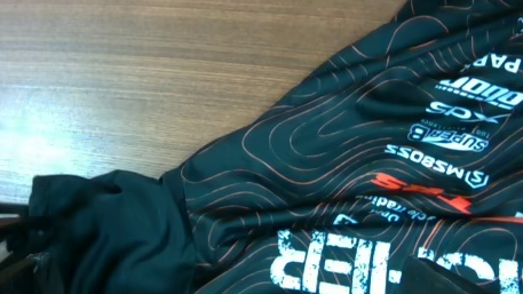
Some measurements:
> Is the black garment at (420, 155) left or right of the robot hand? Tell me briefly.
Looks like right.
> How far forward until the jaws are level with the black garment at (420, 155)? Tell me briefly.
Approx. 22.2 cm.
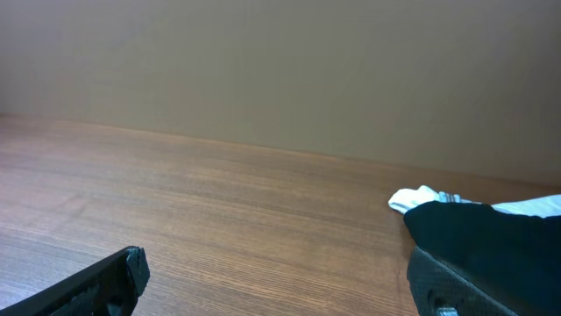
> Is the black fabric at (503, 246) left or right of the robot hand? Tell me briefly.
Looks like right.
> How far forward until the jaws are level with the black fabric at (503, 246)? Tell me briefly.
Approx. 19.9 cm.
